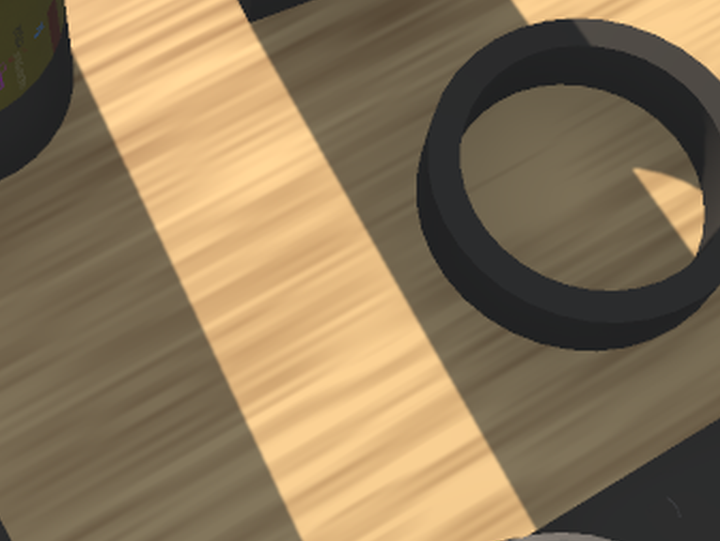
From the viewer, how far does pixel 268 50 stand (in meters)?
0.473

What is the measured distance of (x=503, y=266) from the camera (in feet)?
1.405

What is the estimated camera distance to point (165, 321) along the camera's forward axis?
1.435 ft

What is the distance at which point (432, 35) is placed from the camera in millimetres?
480

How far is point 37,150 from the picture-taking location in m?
0.449

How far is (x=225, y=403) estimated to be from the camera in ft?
1.413

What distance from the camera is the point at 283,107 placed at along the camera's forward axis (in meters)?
0.466

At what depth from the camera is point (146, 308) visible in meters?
0.438
